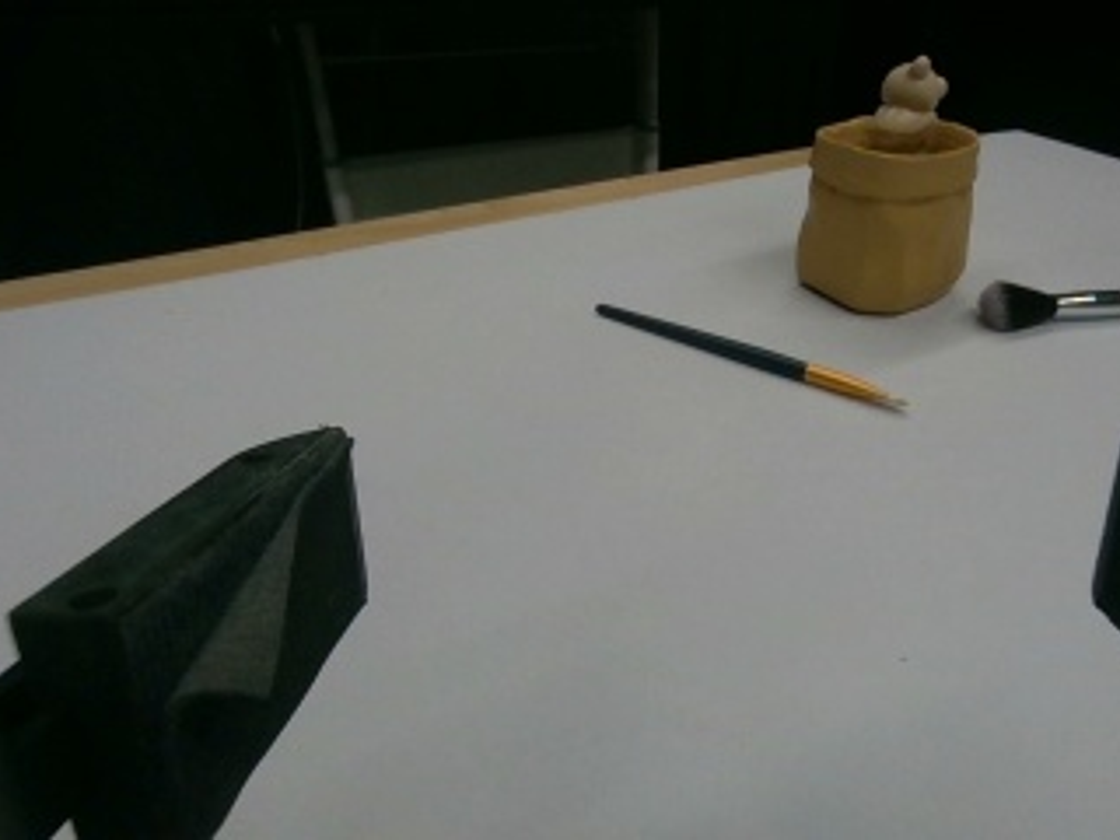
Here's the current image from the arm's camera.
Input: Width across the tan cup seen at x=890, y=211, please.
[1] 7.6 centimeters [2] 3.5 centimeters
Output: 1
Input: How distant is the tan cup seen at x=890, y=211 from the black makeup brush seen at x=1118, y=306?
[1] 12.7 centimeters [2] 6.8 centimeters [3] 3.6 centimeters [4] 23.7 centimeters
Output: 1
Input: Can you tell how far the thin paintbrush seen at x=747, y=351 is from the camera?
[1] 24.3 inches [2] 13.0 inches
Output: 2
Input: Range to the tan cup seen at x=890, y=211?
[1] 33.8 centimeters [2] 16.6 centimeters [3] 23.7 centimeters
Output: 1
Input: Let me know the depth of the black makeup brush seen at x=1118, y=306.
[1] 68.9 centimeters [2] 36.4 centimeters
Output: 2
